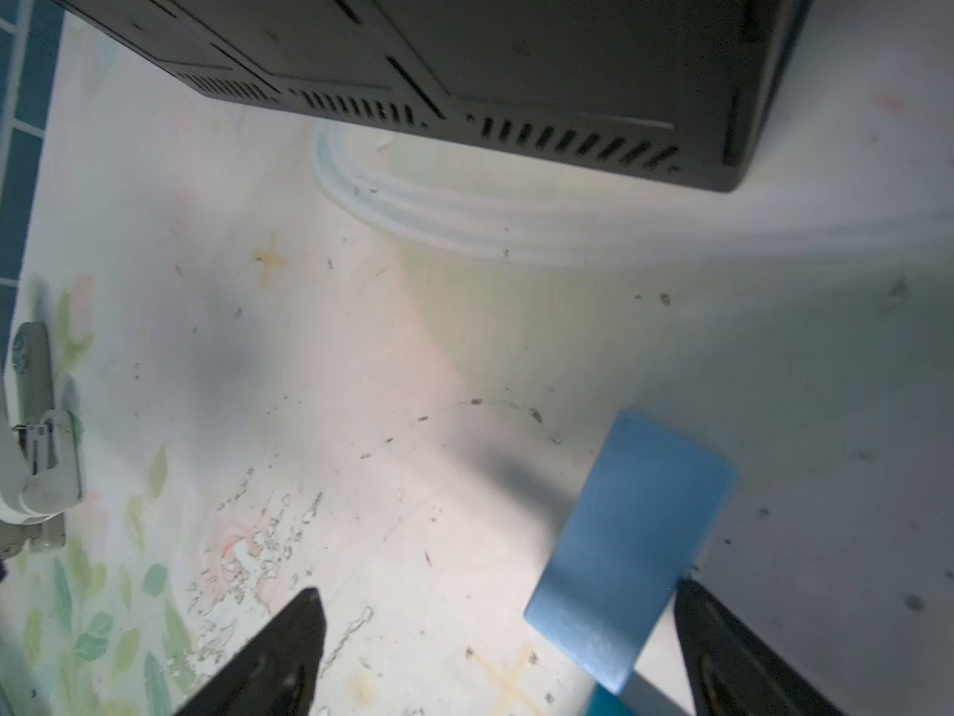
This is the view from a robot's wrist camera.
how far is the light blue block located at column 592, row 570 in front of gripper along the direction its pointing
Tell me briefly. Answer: Looks like 0.4 in.
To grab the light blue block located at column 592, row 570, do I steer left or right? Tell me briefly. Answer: Should be right.
